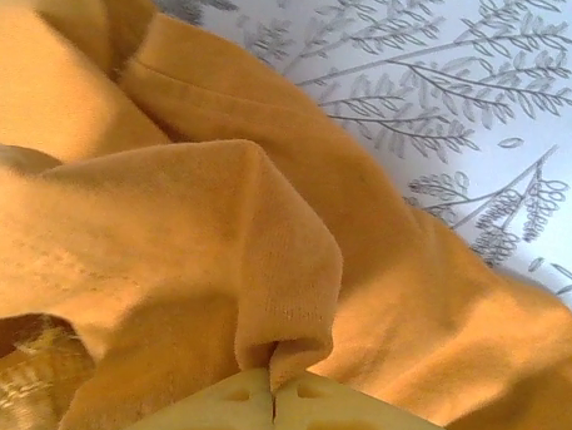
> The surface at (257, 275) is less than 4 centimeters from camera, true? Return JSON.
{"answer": false}
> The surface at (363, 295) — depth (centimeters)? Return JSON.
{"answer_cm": 14.0}
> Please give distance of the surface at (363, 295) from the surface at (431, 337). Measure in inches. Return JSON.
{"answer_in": 0.9}
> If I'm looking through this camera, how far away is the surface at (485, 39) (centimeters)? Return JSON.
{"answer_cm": 14.7}
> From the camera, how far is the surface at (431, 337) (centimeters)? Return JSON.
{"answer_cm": 14.0}
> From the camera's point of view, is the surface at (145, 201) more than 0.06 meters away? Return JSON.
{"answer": true}
